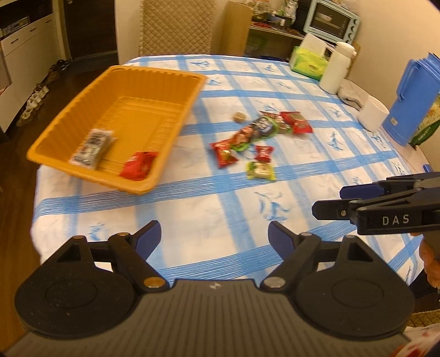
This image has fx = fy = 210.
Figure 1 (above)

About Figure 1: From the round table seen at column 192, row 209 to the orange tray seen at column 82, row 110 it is 0.257 metres.
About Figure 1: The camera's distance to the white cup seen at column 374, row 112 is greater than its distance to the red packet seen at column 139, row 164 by 0.164 metres.
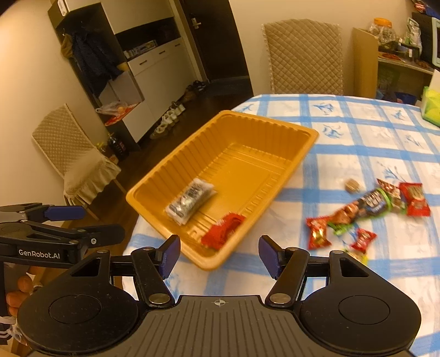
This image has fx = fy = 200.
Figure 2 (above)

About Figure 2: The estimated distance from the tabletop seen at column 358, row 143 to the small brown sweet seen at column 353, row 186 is 0.131 metres.
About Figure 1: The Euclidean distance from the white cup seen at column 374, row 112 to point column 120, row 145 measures 0.614 metres.
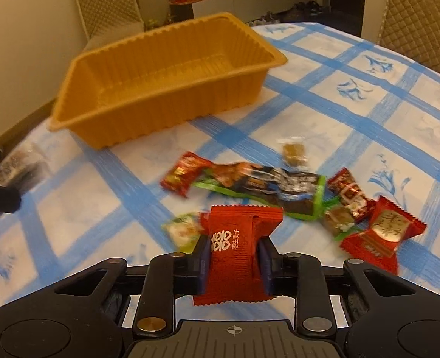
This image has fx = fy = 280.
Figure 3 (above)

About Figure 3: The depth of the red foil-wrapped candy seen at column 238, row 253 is 0.129 metres.
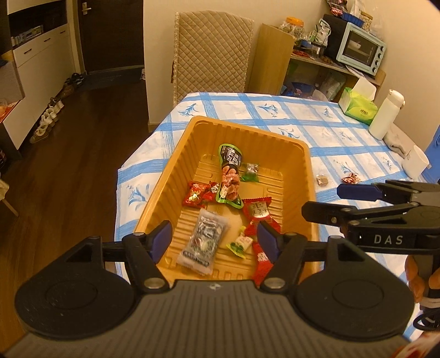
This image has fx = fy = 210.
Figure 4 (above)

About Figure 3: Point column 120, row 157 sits 0.302 metres from the camera.
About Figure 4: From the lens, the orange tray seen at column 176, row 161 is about 0.277 metres away.
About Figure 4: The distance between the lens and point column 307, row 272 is 0.191 metres.
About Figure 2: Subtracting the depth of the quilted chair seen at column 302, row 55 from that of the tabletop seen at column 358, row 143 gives -0.510 metres.
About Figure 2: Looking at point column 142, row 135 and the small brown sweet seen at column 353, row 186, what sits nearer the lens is the small brown sweet seen at column 353, row 186.
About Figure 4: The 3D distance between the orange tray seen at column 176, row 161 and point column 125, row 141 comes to 1.339 metres.
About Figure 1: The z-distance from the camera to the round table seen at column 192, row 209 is 0.259 metres.
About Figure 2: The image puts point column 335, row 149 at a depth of 0.347 metres.
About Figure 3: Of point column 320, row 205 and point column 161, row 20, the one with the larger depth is point column 161, row 20.
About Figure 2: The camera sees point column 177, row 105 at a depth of 2.360 metres.
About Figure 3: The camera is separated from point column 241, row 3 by 2.028 metres.
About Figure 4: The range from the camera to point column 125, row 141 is 1.439 metres.
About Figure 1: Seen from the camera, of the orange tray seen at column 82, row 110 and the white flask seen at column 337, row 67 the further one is the white flask.
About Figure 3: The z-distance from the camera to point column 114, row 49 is 0.388 metres.
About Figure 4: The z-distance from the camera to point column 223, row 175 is 0.313 metres.
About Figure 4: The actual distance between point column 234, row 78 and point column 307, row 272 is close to 1.118 metres.
